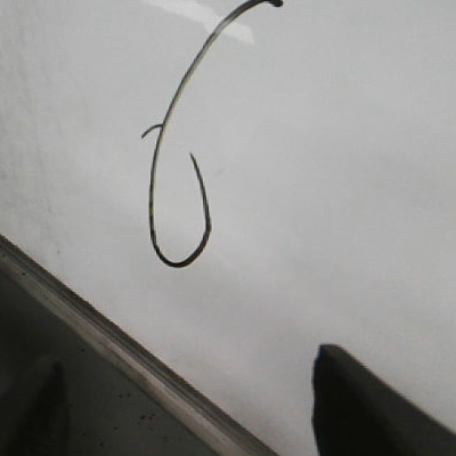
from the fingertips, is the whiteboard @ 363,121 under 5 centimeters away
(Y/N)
N
